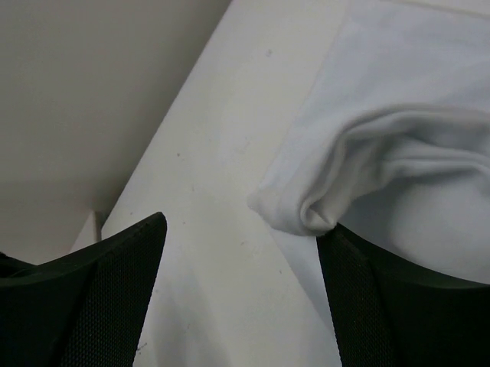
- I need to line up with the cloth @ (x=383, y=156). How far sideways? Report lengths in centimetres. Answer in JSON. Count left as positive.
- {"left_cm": -7.4}
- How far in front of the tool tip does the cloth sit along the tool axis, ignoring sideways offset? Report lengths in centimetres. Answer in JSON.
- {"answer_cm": 2.9}
